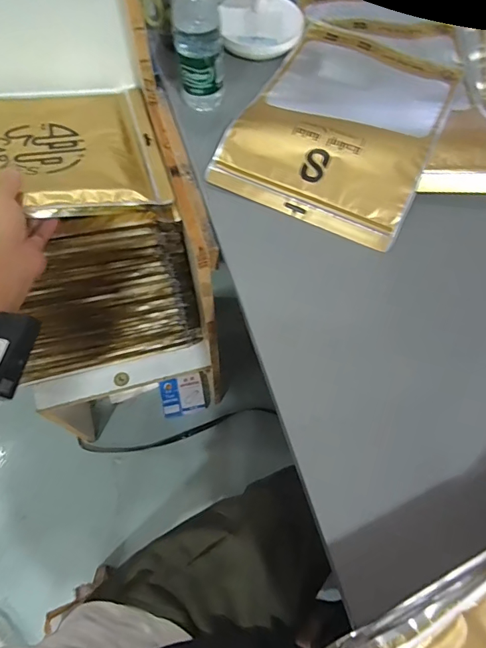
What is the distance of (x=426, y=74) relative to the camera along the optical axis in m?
0.635

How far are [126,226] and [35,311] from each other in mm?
220

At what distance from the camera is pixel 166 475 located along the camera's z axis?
1.060m

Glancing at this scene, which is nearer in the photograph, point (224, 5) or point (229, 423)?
point (224, 5)

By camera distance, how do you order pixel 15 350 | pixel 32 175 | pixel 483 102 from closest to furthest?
1. pixel 15 350
2. pixel 32 175
3. pixel 483 102

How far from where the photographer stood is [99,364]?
812 mm

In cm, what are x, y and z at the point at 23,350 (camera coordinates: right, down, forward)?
(-18.3, 2.2, 35.9)

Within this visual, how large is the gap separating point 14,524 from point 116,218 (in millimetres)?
867

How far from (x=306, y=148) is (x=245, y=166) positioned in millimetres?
79

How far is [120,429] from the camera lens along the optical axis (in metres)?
1.104

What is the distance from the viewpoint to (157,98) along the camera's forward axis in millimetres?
614

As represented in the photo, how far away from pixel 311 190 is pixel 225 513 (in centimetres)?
41.8

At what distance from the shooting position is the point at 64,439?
3.574ft

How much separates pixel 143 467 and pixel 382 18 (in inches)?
40.82

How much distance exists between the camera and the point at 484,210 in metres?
0.603

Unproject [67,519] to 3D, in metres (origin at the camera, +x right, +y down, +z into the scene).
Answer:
(-0.418, 0.465, 1.021)

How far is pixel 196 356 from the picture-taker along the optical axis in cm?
86.0

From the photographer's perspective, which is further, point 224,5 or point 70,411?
point 70,411

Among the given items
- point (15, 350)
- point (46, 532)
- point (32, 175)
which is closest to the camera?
point (15, 350)

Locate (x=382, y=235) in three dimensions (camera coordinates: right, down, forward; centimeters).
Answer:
(16.7, -10.6, 51.4)

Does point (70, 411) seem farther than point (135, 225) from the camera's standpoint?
Yes

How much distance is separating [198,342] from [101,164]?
0.406 metres

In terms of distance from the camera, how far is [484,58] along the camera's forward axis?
2.095ft
